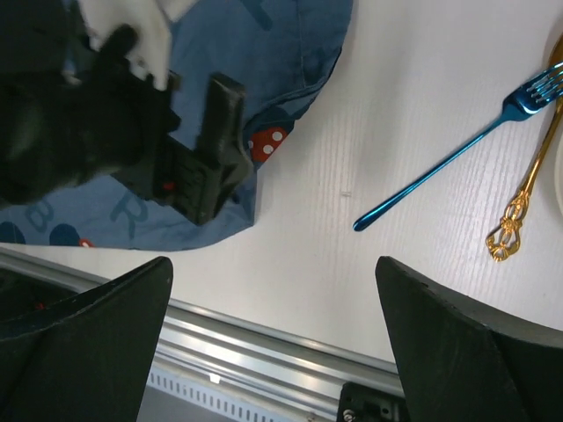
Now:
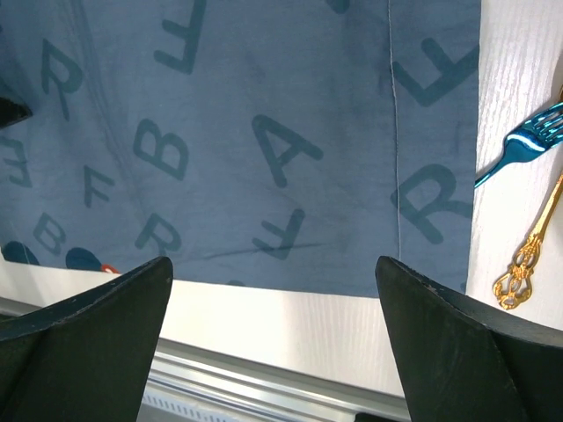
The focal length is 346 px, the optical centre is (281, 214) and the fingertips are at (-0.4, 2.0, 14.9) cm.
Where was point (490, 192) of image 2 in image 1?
[489, 147]
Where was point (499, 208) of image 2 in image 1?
[495, 163]
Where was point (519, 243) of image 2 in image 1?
[510, 197]
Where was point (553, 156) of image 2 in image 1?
[542, 117]
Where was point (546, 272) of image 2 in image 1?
[534, 225]
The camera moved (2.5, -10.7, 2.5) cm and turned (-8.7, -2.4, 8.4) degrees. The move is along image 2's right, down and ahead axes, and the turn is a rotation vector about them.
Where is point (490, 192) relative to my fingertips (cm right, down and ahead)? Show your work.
In image 1: (489, 147)
Lens distortion: small
Without the rotation = (489, 147) rotated by (8.7, 2.4, -8.4) degrees = (503, 54)
Shift in y = 54 − 192 = -138 px
Pixels from centre = 54 − 214 = -160 px
Depth = (focal length × move down − pixels from centre × move ahead) ÷ shift = (346 × (-10.7) − (-160) × 2.5) ÷ (-138) = (-3702.2 − (-400)) ÷ (-138) = -3302.2 ÷ (-138) = 23.9 cm
Right of the camera ≈ 14.7 cm
Down from the camera ≈ -1.5 cm
Offset = (right, down, depth) − fingertips = (14.7, -1.5, 23.9) − (-0.4, 2.0, 14.9) = (15.1, -3.5, 9.0) cm
If I closed now, would that point be between the fingertips? no
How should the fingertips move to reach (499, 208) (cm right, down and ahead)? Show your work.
In image 1: (495, 163)
Lens distortion: small
Without the rotation = (495, 163) rotated by (8.7, 2.4, -8.4) degrees = (511, 71)
Shift in y = 71 − 208 = -137 px
Pixels from centre = 71 − 214 = -143 px
Depth = (focal length × move down − pixels from centre × move ahead) ÷ shift = (346 × (-10.7) − (-143) × 2.5) ÷ (-137) = (-3702.2 − (-357.5)) ÷ (-137) = -3344.7 ÷ (-137) = 24.4 cm
Right of the camera ≈ 15.6 cm
Down from the camera ≈ -0.4 cm
Offset = (right, down, depth) − fingertips = (15.6, -0.4, 24.4) − (-0.4, 2.0, 14.9) = (16.0, -2.4, 9.5) cm
If I closed now, would that point be between the fingertips? no
